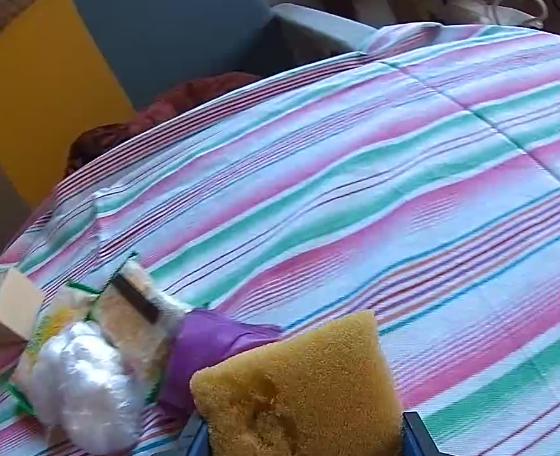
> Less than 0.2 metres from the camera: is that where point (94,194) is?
No.
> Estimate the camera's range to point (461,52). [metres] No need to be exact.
Around 0.36 metres.
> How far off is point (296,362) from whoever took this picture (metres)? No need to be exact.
Around 0.10 metres.
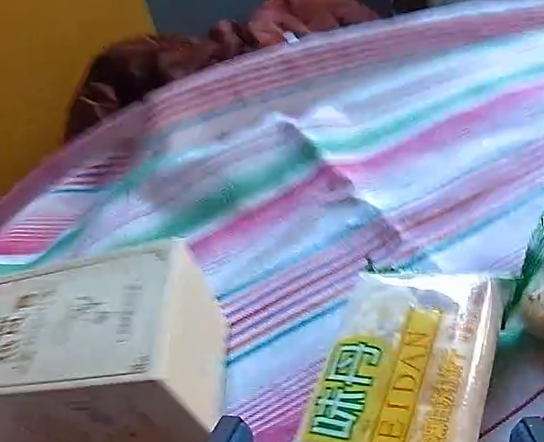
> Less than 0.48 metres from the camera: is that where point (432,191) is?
Yes.
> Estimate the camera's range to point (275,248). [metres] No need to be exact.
Around 0.21 metres.
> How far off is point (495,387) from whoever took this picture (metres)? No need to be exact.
Around 0.14 metres.
